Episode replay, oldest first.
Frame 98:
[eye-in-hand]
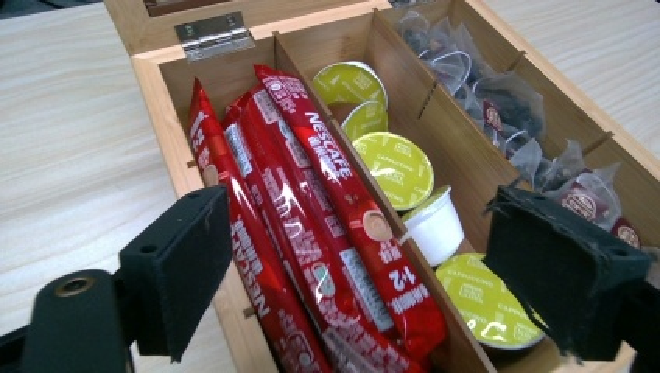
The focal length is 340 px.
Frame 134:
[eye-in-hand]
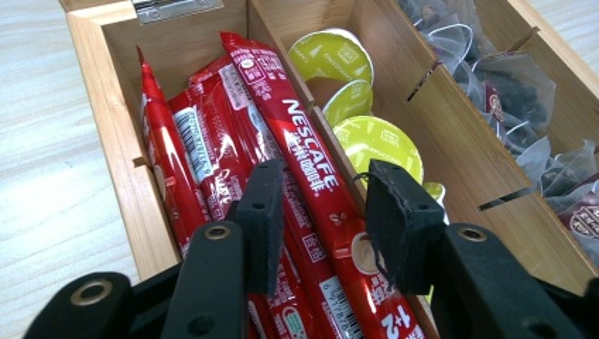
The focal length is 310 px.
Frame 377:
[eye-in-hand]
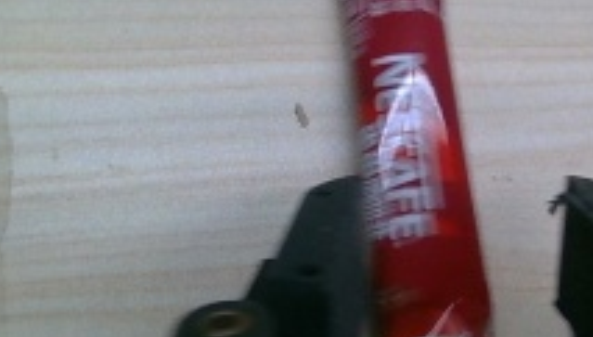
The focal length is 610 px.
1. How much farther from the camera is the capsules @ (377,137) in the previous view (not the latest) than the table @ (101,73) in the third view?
24 mm
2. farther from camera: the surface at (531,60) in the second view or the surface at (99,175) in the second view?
the surface at (99,175) in the second view
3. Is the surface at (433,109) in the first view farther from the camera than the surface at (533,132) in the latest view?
yes
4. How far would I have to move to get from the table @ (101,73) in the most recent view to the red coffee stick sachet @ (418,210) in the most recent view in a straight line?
about 77 mm
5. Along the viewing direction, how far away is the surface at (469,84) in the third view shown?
about 136 mm
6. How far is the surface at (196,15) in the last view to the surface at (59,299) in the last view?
about 66 mm
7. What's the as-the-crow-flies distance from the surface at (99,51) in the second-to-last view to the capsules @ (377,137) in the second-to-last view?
about 132 mm
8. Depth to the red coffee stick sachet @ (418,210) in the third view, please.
about 92 mm
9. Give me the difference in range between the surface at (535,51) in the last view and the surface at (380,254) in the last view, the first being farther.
about 47 mm
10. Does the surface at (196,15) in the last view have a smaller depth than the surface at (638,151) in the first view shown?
yes
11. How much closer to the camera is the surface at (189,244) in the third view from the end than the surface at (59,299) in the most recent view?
44 mm
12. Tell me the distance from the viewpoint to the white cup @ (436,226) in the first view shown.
about 171 mm
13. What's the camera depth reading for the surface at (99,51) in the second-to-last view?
about 125 mm
